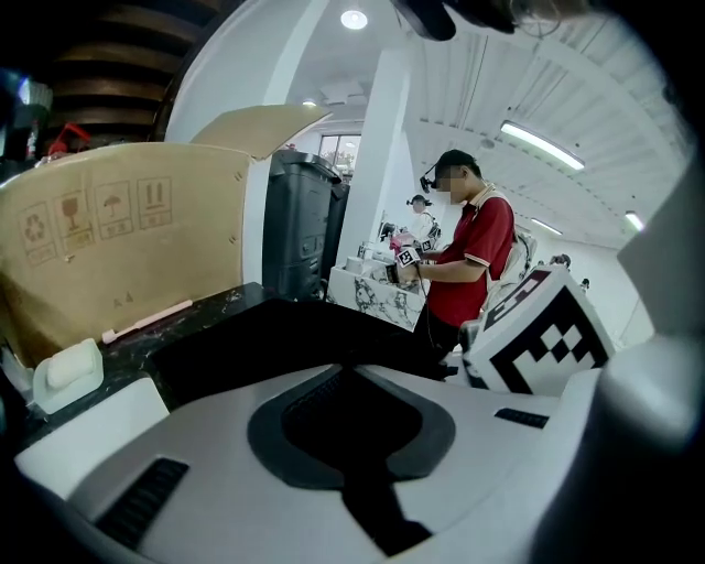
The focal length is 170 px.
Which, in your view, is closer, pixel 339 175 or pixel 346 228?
pixel 339 175

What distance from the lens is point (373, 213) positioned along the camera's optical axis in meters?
1.140

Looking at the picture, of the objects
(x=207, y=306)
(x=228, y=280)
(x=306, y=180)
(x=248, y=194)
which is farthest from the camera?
(x=306, y=180)

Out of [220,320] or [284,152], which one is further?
[284,152]

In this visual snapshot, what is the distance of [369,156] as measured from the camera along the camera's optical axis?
3.374 feet

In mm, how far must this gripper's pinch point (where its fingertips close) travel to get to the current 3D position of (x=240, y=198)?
335

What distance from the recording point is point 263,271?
0.829 m

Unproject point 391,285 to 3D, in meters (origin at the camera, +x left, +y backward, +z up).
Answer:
(-0.180, -0.708, -0.016)

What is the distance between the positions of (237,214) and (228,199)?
0.036 m

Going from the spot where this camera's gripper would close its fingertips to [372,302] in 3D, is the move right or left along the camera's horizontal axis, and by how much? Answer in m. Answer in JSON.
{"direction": "right", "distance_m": 0.096}

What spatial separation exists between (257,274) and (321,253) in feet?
1.932

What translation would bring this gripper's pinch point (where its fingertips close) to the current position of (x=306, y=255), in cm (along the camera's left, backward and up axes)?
(26.6, -85.4, 21.6)

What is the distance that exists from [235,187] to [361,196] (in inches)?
41.32

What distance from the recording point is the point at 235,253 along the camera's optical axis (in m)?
0.314

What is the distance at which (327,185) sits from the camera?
96.8cm

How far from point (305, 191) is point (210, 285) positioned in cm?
69.6

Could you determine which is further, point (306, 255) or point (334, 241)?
point (334, 241)

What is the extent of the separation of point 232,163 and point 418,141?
358.6cm

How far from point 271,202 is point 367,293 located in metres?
0.635

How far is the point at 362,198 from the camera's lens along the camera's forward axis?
1.136 metres

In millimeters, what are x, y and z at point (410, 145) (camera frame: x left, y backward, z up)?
(-1179, -2618, 2680)

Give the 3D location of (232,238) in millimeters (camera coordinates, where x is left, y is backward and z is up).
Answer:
(237, -290, 89)

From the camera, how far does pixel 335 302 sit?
0.837m

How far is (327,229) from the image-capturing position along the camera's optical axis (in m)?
1.348

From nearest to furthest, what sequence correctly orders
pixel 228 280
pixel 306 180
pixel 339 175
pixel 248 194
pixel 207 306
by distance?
pixel 207 306
pixel 228 280
pixel 248 194
pixel 306 180
pixel 339 175

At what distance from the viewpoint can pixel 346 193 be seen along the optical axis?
1.324 m
